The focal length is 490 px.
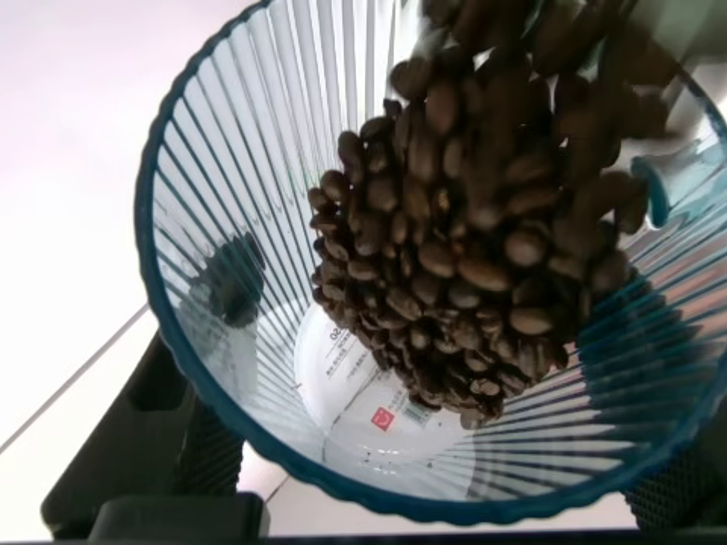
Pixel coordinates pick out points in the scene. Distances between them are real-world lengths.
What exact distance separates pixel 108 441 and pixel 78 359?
262mm

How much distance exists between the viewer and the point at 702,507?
6.9 centimetres

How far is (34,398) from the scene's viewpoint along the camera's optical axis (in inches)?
11.56

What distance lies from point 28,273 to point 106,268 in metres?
0.04

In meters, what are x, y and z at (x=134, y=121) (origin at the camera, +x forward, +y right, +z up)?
(0.244, -0.115, 0.075)

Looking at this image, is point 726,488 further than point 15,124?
No

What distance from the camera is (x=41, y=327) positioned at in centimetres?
28.5

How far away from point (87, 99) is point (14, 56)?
0.121 ft

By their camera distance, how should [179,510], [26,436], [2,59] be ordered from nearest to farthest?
1. [179,510]
2. [2,59]
3. [26,436]

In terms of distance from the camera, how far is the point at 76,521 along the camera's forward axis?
6.3cm

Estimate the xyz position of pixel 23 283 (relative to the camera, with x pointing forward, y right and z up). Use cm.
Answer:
(27.4, -19.0, -0.6)

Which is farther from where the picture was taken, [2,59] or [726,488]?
[2,59]

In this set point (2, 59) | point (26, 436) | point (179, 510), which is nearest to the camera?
point (179, 510)

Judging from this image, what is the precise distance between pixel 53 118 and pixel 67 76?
0.075 feet

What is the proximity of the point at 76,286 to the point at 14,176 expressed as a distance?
6.7 centimetres

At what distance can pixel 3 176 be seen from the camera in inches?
9.96

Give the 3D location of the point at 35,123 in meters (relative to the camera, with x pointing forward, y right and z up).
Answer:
(0.243, -0.163, 0.074)

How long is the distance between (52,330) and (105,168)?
10.6 centimetres

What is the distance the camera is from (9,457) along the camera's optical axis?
12.16 inches

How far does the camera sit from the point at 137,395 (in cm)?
7.8

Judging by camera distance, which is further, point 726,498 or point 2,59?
point 2,59

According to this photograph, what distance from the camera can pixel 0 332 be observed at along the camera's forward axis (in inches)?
11.04

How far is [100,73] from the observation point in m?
0.23
